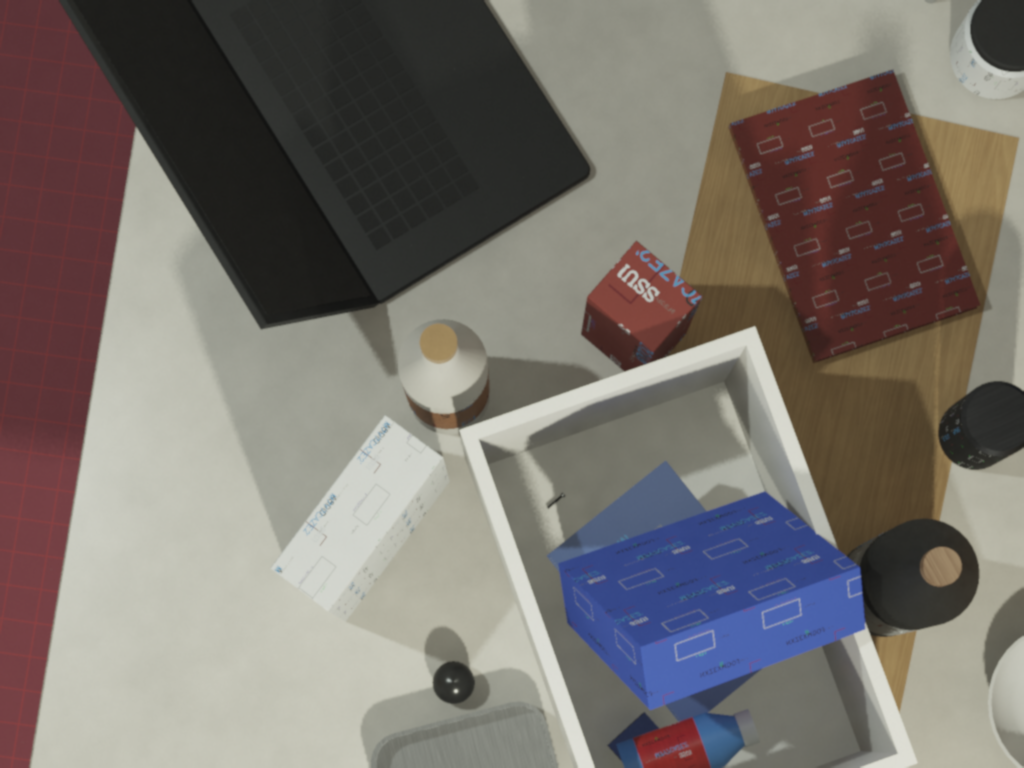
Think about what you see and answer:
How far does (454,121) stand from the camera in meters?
2.246

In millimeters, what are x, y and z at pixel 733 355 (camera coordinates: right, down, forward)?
(188, -24, 2047)

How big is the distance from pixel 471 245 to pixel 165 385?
0.310 meters

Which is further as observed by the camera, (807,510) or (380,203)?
(380,203)

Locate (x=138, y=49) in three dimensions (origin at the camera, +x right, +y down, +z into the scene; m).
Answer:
(-0.327, -0.293, 2.119)

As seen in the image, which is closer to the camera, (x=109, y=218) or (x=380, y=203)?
(x=380, y=203)

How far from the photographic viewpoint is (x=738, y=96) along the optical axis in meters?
2.261

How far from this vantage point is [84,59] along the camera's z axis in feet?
10.436

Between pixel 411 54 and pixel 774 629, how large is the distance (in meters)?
0.677

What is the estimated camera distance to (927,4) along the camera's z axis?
2.274 meters

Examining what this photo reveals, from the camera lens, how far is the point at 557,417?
6.697 feet

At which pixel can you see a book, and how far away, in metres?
(853,216), 2.227 metres

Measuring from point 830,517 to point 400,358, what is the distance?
0.445 m

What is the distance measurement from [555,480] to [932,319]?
376 millimetres

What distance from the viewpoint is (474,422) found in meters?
2.199

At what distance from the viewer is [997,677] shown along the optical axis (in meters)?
2.154

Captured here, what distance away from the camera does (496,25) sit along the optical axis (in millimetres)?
2259

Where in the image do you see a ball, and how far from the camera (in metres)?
(453, 682), 2.148 metres
